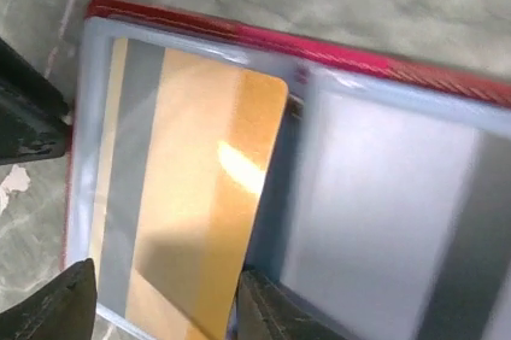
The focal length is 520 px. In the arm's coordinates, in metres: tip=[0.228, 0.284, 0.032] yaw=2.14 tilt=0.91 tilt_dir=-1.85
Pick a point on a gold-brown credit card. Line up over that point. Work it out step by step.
Gold-brown credit card: at (193, 202)
Spot straight below the gripper: (176, 269)
Error right in the picture ≈ 0.006 m
Error up in the picture ≈ 0.021 m
Picture right, in the arm's axes = (cos(yaw), sin(yaw)) = (cos(2.14), sin(2.14)) = (-0.539, 0.842)
Picture up, in the arm's axes = (-sin(yaw), cos(yaw)) = (-0.842, -0.539)
Move = error right * picture right + error up * picture up = 0.006 * (-0.539, 0.842) + 0.021 * (-0.842, -0.539) = (-0.021, -0.006) m
Target = tip + move = (0.228, 0.284) + (-0.021, -0.006) = (0.207, 0.278) m
Distance to move = sqrt((-0.021)^2 + (-0.006)^2) = 0.022 m
Lined up before moving (within 0.02 m)? 0.022 >= 0.02, so no
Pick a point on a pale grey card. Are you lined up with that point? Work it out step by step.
Pale grey card: at (434, 237)
Spot straight below the gripper: (176, 269)
Error right in the picture ≈ 0.067 m
Error up in the picture ≈ 0.021 m
Picture right, in the arm's axes = (cos(yaw), sin(yaw)) = (cos(2.14), sin(2.14)) = (-0.539, 0.842)
Picture up, in the arm's axes = (-sin(yaw), cos(yaw)) = (-0.842, -0.539)
Move = error right * picture right + error up * picture up = 0.067 * (-0.539, 0.842) + 0.021 * (-0.842, -0.539) = (-0.054, 0.045) m
Target = tip + move = (0.228, 0.284) + (-0.054, 0.045) = (0.174, 0.329) m
Distance to move = sqrt((-0.054)^2 + 0.045^2) = 0.070 m
Lined up (within 0.02 m)? 0.070 >= 0.02, so no
